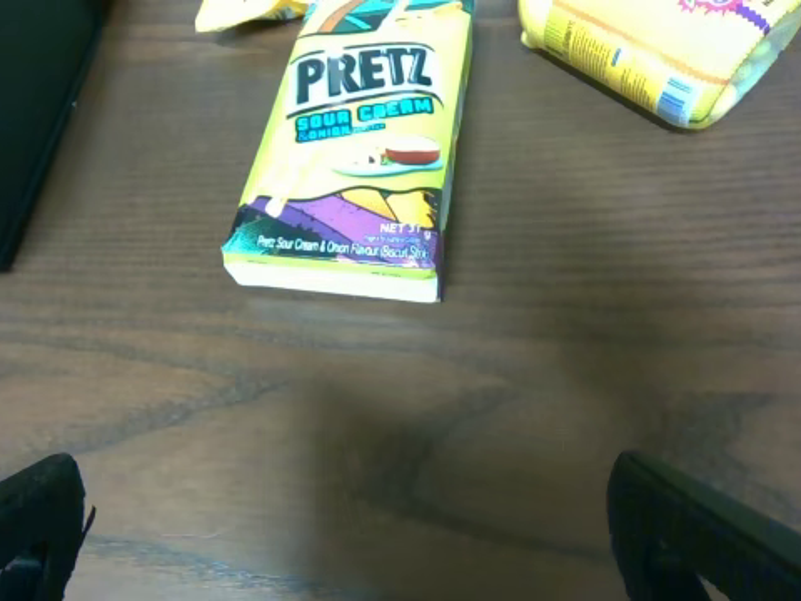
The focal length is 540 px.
Suppose a toss meant for the yellow pack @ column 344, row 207 hit the yellow packet @ column 681, row 52 instead. Did it go wide to the right or left of the target, as seen by the camera?

right

If the image is covered over from the top downward, is the yellow packet @ column 681, row 52 hidden before the yellow pack?

yes

Which way does the yellow packet @ column 681, row 52 slide in the picture if it's pulled away from the yellow pack, left or right?

right

Calling sorted(objects, key=lambda o: o.y) on pixel coordinates with y pointing down, which is first, the yellow pack or the yellow packet @ column 681, row 52?

the yellow packet

